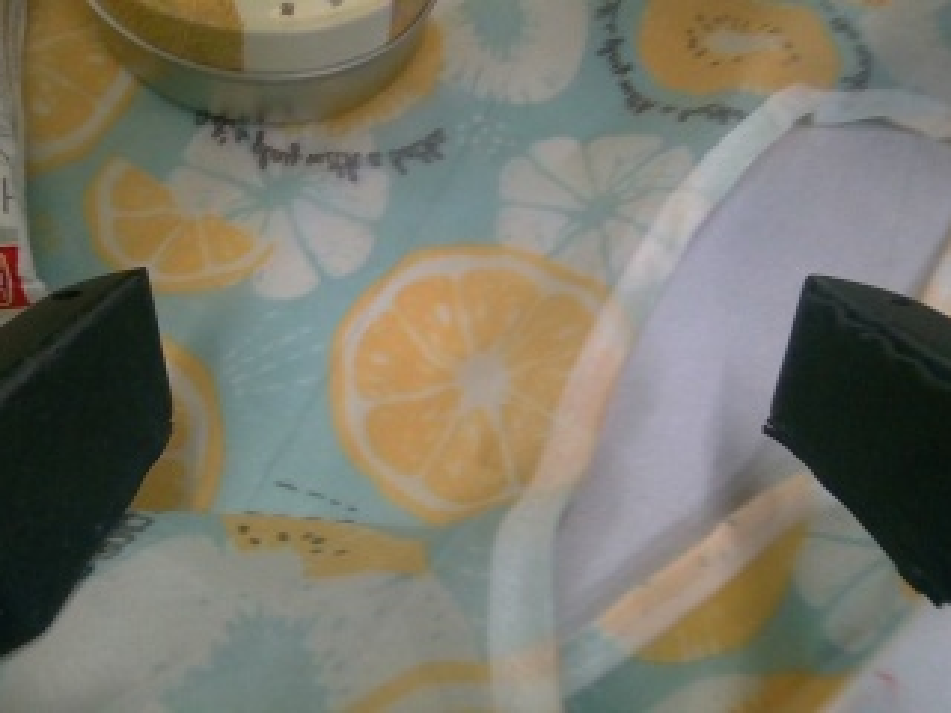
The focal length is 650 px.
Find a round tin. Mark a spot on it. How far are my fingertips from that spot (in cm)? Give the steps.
Where the fingertips would meet: at (456, 328), depth ≈ 10.8 cm
Round tin: at (263, 60), depth ≈ 10.8 cm
Forward = object depth - fingertip depth = 10.8 - 10.8 = 0.0 cm
Right of the fingertips ≈ -3.2 cm
Down from the fingertips ≈ -4.5 cm
Distance = sqrt(forward^2 + right^2 + down^2) = sqrt(0.0^2 + (-3.2)^2 + (-4.5)^2) = 5.5 cm
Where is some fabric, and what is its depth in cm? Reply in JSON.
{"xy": [462, 438], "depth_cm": 10.9}
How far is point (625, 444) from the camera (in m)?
0.115
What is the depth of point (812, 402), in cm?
8.4
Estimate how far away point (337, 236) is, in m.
0.119
